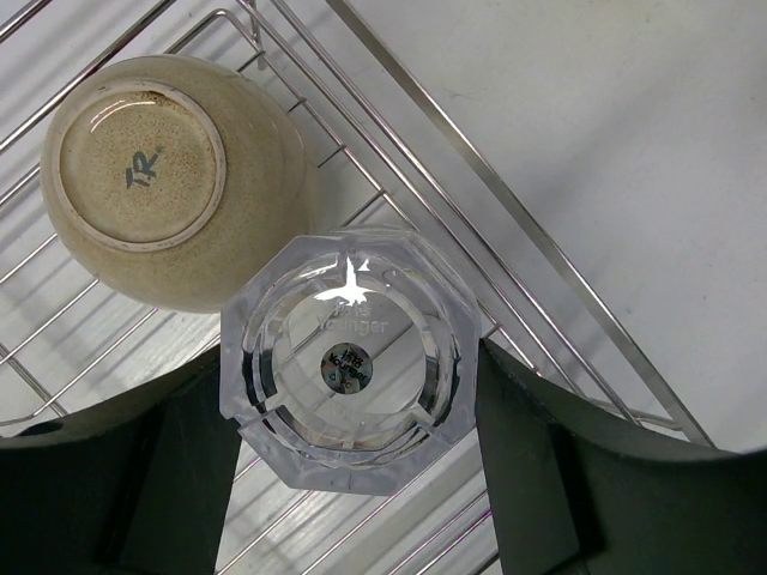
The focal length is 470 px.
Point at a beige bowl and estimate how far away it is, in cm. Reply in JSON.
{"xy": [176, 173], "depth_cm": 16.6}
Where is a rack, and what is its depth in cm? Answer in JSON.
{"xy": [542, 334], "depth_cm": 26.5}
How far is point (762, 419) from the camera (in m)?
0.27
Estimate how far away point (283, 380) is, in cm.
11.7
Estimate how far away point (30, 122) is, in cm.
24.6
